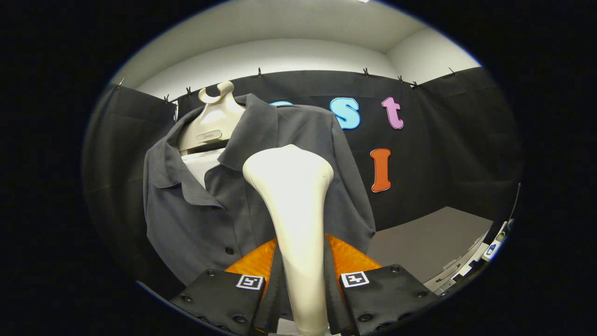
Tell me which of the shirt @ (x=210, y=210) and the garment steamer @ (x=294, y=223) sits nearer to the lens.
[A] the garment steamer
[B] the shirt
A
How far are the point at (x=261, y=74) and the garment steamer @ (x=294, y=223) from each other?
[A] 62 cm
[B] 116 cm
B
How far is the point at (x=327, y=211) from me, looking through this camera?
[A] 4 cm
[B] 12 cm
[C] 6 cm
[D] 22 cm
D
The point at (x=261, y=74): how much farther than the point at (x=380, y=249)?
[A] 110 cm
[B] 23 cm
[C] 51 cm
C
